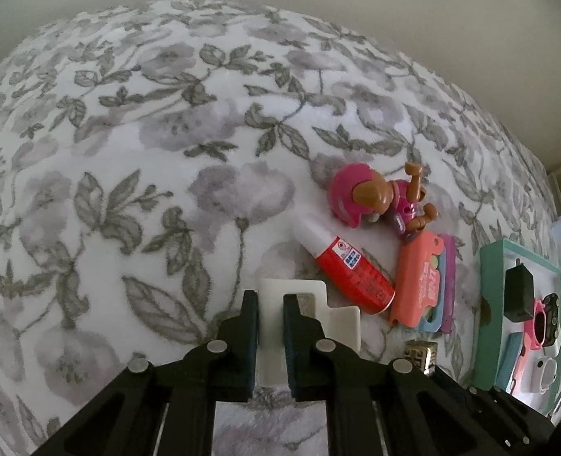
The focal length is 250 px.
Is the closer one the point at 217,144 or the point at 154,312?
the point at 154,312

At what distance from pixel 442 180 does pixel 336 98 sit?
0.416ft

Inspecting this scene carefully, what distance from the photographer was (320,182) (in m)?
0.18

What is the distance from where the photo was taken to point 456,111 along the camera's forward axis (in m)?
0.27

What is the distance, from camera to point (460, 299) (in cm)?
17.1

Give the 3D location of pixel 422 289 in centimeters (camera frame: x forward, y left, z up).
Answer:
(14.2, -9.3, -3.9)

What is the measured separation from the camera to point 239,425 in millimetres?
114

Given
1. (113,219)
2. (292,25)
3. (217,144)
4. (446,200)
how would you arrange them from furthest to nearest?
(292,25)
(446,200)
(217,144)
(113,219)

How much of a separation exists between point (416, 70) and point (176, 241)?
0.38 metres

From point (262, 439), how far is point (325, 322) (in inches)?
3.45

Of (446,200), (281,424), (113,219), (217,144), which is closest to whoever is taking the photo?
(281,424)

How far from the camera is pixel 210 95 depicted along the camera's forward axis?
0.19m

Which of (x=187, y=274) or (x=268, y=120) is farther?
(x=268, y=120)

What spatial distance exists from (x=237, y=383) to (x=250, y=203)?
115 mm

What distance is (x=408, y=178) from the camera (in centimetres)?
19.5

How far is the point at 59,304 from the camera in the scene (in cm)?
11.2

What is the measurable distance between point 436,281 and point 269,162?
0.473 ft

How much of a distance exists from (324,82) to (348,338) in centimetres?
22.1

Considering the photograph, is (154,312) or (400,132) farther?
(400,132)

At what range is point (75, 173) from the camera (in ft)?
0.46

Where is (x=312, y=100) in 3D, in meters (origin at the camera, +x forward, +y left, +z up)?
(0.190, -0.028, 0.106)

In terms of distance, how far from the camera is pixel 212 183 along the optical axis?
0.16 m

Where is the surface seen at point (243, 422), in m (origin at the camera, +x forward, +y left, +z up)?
(0.116, 0.020, -0.114)
